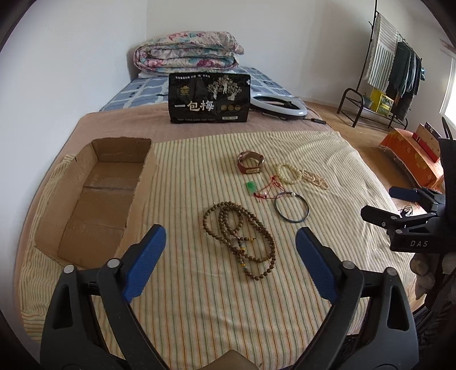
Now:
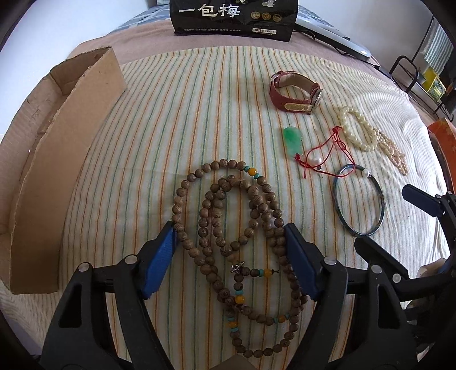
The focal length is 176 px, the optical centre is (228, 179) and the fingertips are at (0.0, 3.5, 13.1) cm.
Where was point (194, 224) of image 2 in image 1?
[216, 225]
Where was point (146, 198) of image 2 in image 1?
[191, 219]
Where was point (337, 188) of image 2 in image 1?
[276, 203]
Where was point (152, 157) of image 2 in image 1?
[188, 201]
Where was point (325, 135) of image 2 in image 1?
[268, 181]
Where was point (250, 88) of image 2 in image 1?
[227, 163]
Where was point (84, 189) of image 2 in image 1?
[149, 219]
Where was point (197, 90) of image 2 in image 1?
[201, 168]
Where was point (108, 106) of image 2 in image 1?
[151, 175]
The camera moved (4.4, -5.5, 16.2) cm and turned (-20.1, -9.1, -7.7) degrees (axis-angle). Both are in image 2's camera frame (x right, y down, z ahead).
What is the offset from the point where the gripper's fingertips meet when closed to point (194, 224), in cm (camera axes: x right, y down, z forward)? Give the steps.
Match in image 1: (216, 225)
Lens distortion: small
Corrected for the turn = (216, 225) rotated by (20.1, 9.1, 7.7) degrees = (242, 162)
Parallax in y = 162 - 224 = -62 px
Pixels from centre = 162 - 179 = -17 px
Depth = (focal length · move down - pixels from centre · move ahead) / parallax = (176 · (-5.5) - (-17) · 16.2) / (-62) = (-968 - (-275.4)) / (-62) = -692.6 / (-62) = 11.2 cm
Right of the camera ≈ -2.3 cm
Down from the camera ≈ 3.0 cm
Offset = (right, down, depth) - fingertips = (-2.3, 3.0, 11.2) - (0.0, 3.5, 13.1) = (-2.3, -0.5, -1.9) cm
Is that point where the fingertips would close? maybe
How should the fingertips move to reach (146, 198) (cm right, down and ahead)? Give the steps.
Match in image 1: (191, 219)
Lens distortion: small
Corrected for the turn = (191, 219) rotated by (20.1, 9.1, 7.7) degrees = (219, 153)
Parallax in x = 219 - 146 = 73 px
Pixels from centre = 219 - 228 = -9 px
Depth = (focal length · move right - pixels from centre · move ahead) / parallax = (176 · 4.4 - (-9) · 16.2) / 73 = (774.4 - (-145.8)) / 73 = 920.2 / 73 = 12.6 cm
Right of the camera ≈ -6.4 cm
Down from the camera ≈ 1.5 cm
Offset = (right, down, depth) - fingertips = (-6.4, 1.5, 12.6) - (0.0, 3.5, 13.1) = (-6.4, -2.0, -0.5) cm
Is that point where the fingertips would close? no
